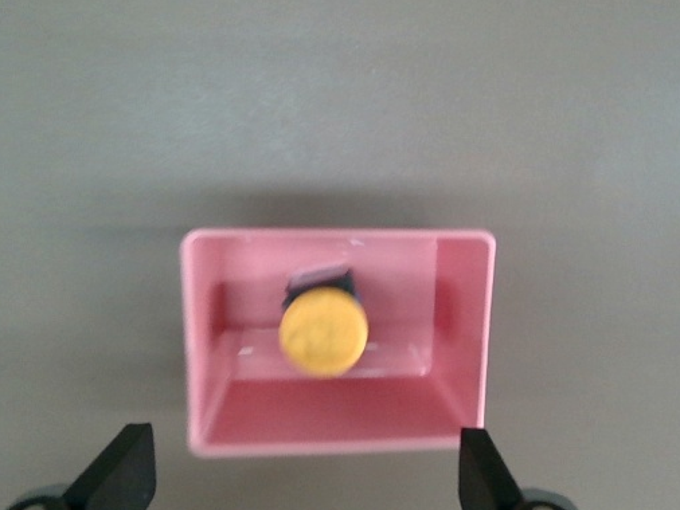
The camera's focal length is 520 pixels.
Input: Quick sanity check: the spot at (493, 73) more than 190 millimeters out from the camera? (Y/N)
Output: Y
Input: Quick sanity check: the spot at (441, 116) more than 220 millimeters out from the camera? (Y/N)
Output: Y
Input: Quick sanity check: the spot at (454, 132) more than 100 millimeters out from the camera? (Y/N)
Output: Y
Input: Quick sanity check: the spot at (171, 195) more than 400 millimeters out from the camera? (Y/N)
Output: N
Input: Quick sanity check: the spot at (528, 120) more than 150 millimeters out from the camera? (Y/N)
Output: Y
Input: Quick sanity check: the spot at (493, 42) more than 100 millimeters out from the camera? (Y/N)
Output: Y
